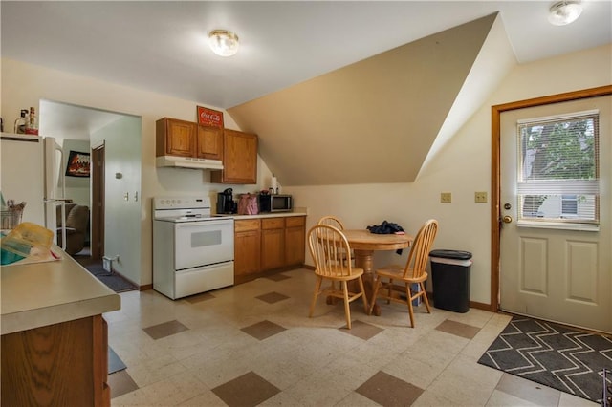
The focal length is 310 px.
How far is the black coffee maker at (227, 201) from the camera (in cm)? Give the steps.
Opposite edges: (228, 187), (227, 214)
Physical span ≈ 37.6 cm
Apparent span = √((228 - 227)² + (214 - 187)²) = 27 px
Depth = focal length × physical span / apparent span = 310 × 37.6 / 27 = 431.7 cm
